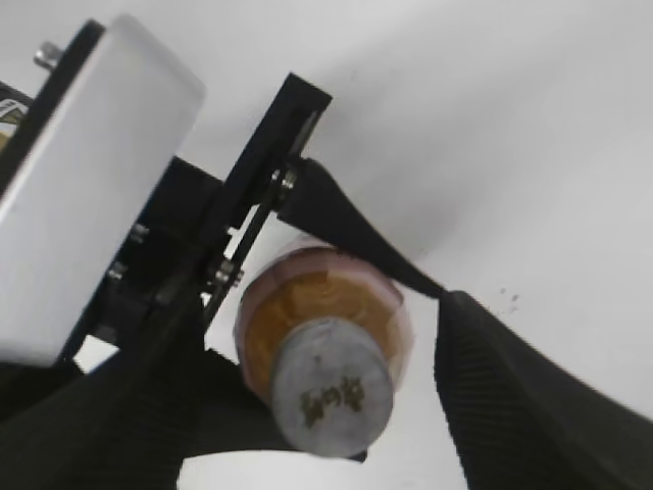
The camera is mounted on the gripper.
What distance separates the cap at pixel [334, 399] from the camera? Round it. Write numbers in words. Twelve centimetres.
checking depth order, pixel [131, 80] or pixel [470, 248] nearer the camera? Pixel [131, 80].
Of pixel [157, 333] and pixel [182, 36], which one is farther from the camera? Pixel [182, 36].
I want to know how far pixel [47, 166] is from the camera. Round it. Write numbers in words. Nine centimetres.
